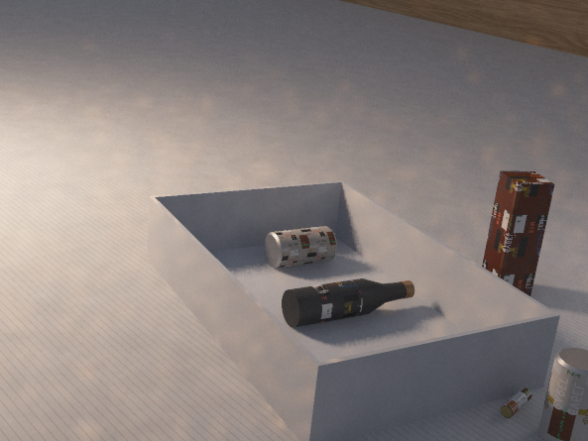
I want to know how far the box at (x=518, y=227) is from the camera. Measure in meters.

Approximately 1.44 meters

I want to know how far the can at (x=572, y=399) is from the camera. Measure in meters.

Approximately 1.04 meters

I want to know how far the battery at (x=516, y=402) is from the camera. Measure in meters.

Approximately 1.14 meters

